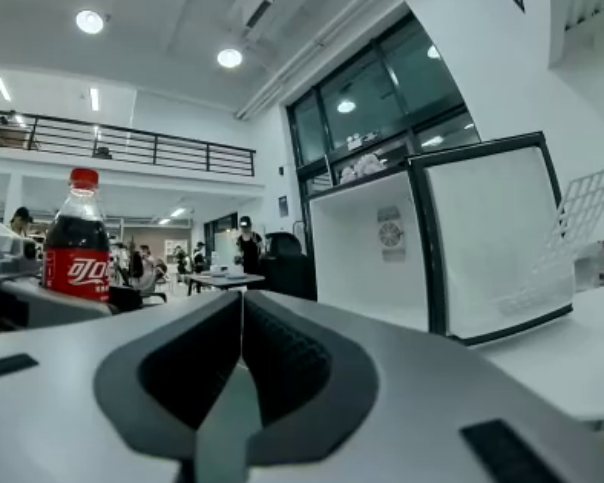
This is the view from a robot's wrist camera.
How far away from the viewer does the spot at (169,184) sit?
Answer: 379 centimetres
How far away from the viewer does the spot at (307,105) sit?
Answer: 439 centimetres
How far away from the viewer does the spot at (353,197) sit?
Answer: 81 centimetres
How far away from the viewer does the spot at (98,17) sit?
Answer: 154 centimetres
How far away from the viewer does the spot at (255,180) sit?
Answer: 492 centimetres
